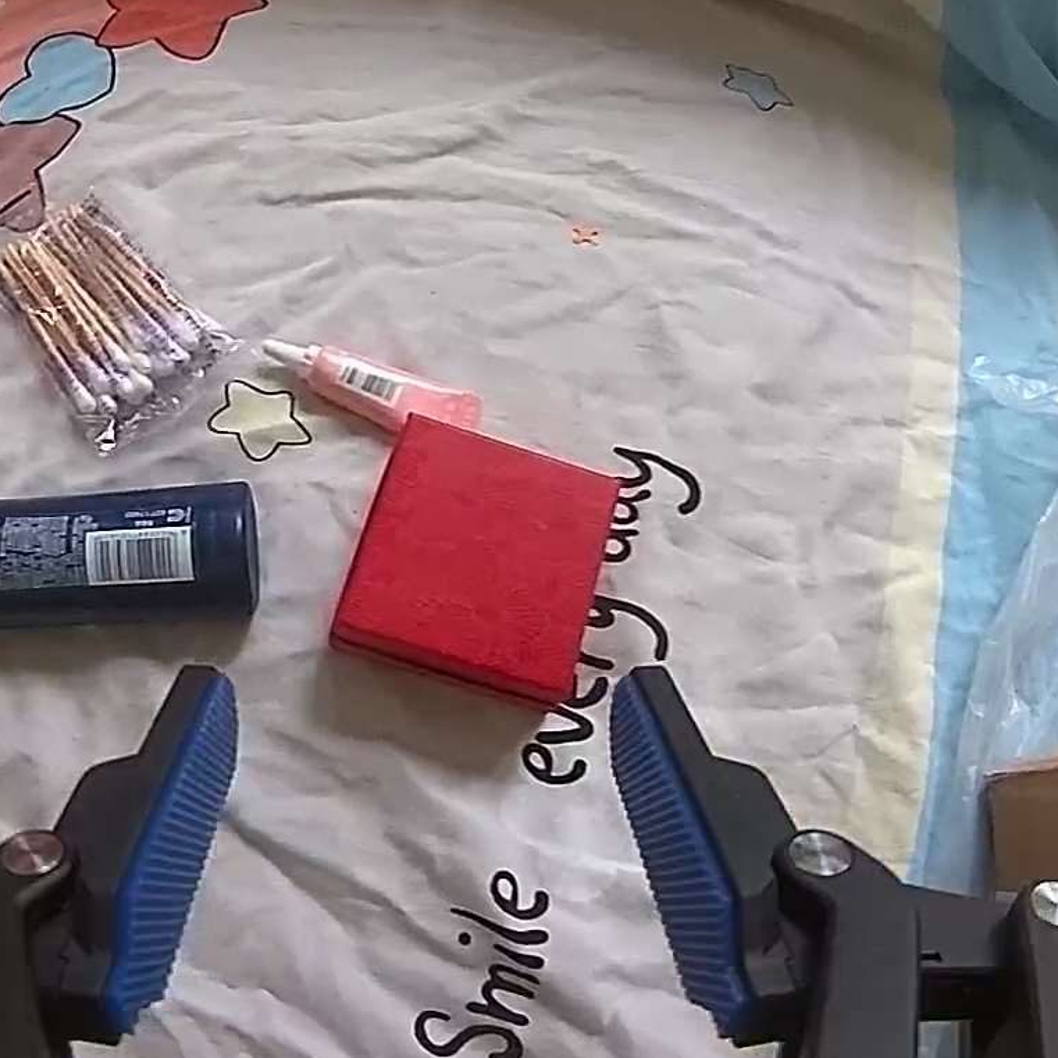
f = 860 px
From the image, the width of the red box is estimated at 3 inches.
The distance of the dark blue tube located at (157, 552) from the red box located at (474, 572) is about 4 inches.
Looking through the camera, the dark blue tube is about 9 inches away.
